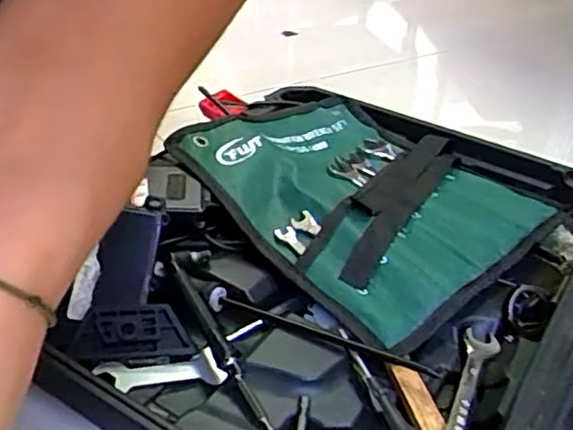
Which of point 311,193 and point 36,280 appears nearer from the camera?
point 36,280

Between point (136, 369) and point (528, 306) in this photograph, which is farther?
point (528, 306)

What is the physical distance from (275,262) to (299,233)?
0.030 metres

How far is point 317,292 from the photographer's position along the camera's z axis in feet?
1.470

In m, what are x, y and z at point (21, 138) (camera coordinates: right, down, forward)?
(-0.074, -0.021, 0.186)

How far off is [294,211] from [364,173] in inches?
3.79

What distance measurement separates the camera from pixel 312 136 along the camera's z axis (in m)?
0.597

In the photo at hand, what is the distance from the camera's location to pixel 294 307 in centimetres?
45.4

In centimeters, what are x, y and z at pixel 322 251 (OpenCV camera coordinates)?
(2.5, 2.6, 46.8)

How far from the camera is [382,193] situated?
0.531 metres

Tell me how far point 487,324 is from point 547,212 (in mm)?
123

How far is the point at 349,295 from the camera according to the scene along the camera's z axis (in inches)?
17.51

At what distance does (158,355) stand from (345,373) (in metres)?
0.117

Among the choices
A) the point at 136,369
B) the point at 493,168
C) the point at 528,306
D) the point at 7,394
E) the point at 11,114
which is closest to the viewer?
the point at 7,394

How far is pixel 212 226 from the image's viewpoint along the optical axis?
1.589 ft

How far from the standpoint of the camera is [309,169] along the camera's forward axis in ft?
1.796

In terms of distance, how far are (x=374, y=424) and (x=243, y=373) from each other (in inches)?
3.20

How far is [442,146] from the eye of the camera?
56.6cm

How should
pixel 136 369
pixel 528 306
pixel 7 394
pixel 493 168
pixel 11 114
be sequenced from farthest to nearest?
pixel 493 168
pixel 528 306
pixel 136 369
pixel 11 114
pixel 7 394

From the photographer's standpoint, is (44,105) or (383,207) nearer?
(44,105)

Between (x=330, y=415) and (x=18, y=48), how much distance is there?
27.9 cm

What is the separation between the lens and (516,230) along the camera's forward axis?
0.501 metres

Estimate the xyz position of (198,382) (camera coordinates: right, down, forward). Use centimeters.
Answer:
(-5.6, 10.6, 42.5)
